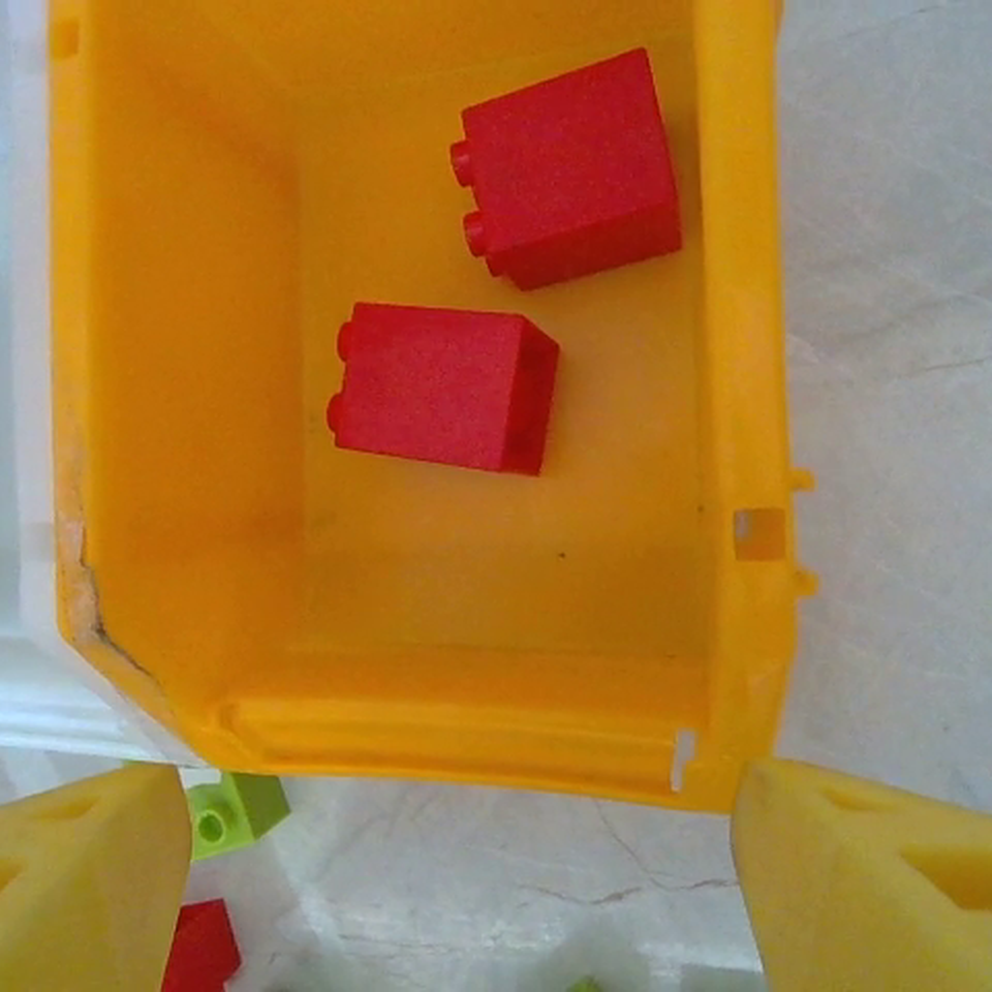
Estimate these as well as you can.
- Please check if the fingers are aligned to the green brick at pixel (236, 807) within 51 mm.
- No
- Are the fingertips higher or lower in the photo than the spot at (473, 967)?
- In the photo, the fingertips appear higher than the spot at (473, 967).
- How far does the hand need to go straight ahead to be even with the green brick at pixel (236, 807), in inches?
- Around 3.2 in forward.
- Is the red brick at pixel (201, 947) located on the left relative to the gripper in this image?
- Yes
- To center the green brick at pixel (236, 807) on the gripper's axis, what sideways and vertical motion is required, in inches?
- Go 2.1 in to the left and 3.4 in down.
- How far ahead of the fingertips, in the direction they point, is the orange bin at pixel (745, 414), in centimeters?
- 3.6 cm forward.
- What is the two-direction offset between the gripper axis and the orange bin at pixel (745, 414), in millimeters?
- To line the gripper up with the orange bin at pixel (745, 414) in its own frame, it should move 39 mm to the right and 34 mm up.
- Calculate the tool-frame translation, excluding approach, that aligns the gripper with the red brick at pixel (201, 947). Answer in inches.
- The in-plane displacement from the gripper axis to the red brick at pixel (201, 947) amounts to 2.6 in to the left and 5.1 in down.
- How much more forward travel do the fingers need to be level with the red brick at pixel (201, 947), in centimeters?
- Around 7.1 cm to go.
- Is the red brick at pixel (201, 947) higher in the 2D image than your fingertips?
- No.
